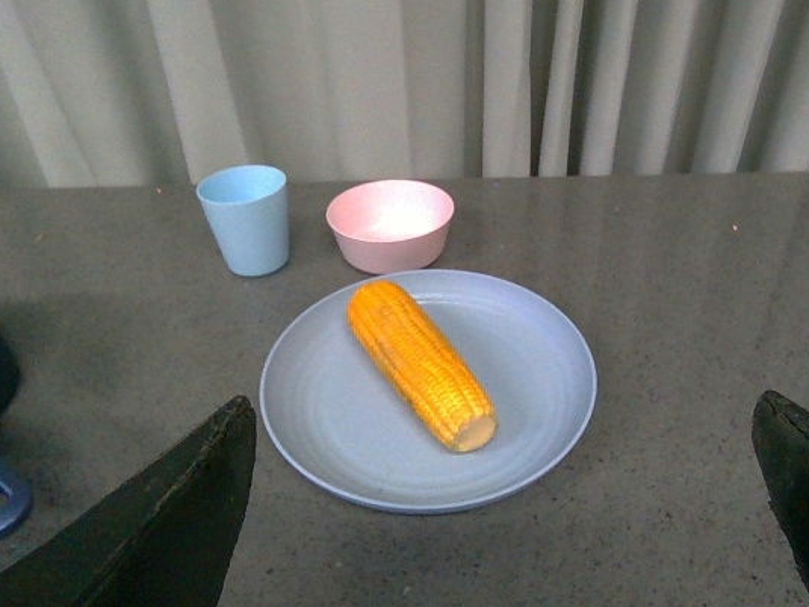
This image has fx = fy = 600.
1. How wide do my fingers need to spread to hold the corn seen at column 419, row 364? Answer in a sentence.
For the corn seen at column 419, row 364, the width is 45 millimetres.
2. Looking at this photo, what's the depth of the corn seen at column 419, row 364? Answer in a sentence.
From where the picture was taken, the corn seen at column 419, row 364 is about 383 millimetres away.
